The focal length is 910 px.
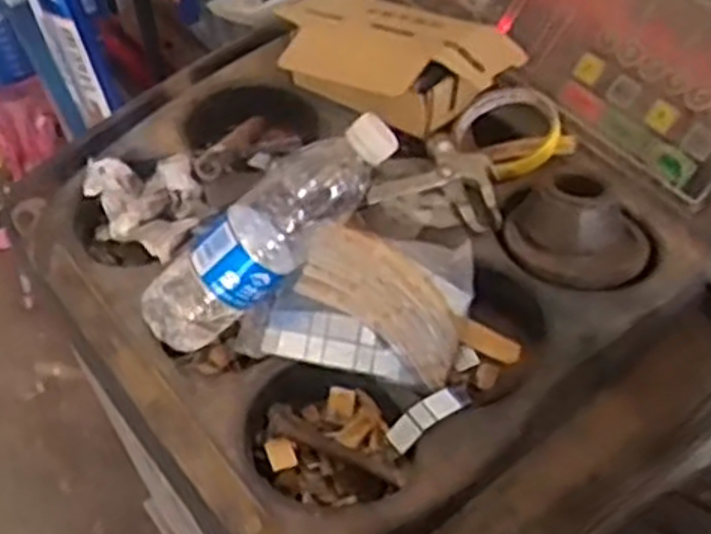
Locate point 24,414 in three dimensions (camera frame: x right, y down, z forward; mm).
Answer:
(-560, 250, 1506)

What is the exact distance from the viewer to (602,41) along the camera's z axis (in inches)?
28.37

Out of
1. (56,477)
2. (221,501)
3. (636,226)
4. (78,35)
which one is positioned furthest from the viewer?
(56,477)

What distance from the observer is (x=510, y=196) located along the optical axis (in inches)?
26.68

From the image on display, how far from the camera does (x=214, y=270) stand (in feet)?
2.07

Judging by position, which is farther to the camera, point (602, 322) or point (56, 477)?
point (56, 477)

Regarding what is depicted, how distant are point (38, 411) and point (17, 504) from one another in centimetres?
15.8

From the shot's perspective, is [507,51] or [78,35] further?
[78,35]

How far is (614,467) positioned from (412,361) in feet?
0.59

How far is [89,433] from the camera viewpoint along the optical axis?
4.872 feet

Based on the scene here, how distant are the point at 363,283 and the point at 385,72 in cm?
16.5

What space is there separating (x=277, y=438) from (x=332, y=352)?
0.245 feet

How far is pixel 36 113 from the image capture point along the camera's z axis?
1774 millimetres

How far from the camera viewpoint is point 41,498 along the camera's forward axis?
4.710ft

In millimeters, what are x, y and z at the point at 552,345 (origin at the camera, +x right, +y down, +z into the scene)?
(134, 53, 644)

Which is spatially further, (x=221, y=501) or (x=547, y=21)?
(x=547, y=21)

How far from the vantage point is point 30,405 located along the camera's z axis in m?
1.51

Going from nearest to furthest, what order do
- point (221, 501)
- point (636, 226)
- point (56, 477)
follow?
point (221, 501) < point (636, 226) < point (56, 477)

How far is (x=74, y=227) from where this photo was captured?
75.3 cm

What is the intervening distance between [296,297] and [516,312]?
15.9 centimetres

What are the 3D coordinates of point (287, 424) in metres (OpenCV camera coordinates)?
(-0.049, 0.112, 0.649)

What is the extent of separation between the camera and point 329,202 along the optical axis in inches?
25.36

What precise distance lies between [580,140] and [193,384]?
1.160 ft
